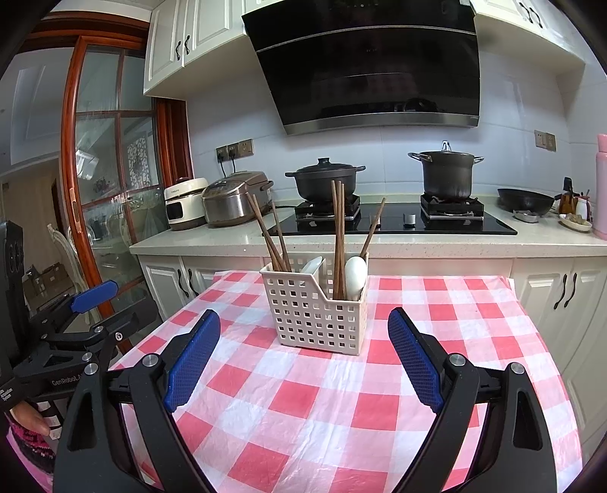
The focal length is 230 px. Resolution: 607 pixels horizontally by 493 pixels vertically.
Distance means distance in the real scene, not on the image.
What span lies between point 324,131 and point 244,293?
86.0 cm

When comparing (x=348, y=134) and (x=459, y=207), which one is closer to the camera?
(x=459, y=207)

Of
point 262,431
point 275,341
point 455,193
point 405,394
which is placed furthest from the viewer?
point 455,193

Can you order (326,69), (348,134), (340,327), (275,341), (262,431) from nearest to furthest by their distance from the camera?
1. (262,431)
2. (340,327)
3. (275,341)
4. (326,69)
5. (348,134)

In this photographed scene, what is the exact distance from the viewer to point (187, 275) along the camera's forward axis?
853 mm

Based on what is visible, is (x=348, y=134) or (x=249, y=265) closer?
(x=249, y=265)

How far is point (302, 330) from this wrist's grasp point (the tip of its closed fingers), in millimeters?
245

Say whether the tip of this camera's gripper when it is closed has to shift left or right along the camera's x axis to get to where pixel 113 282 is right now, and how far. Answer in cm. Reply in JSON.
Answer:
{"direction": "left", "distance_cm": 20.3}

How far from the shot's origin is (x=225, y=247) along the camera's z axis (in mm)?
707

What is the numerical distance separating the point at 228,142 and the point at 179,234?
0.614 metres

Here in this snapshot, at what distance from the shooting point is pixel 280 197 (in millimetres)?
1239

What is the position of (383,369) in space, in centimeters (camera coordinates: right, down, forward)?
(11.7, 17.7, 30.2)

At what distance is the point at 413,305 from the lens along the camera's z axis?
0.440 meters

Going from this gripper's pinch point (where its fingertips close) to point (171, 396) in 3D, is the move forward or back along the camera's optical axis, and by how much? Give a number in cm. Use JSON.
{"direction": "back", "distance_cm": 6.7}

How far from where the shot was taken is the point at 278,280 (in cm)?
33.5

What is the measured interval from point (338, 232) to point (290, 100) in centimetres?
82.8

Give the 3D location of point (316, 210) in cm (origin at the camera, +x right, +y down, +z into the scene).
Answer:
(3.9, -14.2, 82.0)

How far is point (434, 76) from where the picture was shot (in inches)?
24.35

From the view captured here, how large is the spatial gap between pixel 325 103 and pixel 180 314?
3.092ft

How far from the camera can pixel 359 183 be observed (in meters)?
1.079

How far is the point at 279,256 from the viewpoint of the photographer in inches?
14.81

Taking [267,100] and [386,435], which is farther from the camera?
[267,100]

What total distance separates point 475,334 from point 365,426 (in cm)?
25.6

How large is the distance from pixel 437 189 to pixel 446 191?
3.4 cm

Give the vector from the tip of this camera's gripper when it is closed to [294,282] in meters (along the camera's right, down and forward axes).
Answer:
(-0.015, 0.007, 0.196)

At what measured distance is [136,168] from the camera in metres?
1.100

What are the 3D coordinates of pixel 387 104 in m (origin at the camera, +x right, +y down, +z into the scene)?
(0.339, -0.605, 0.788)
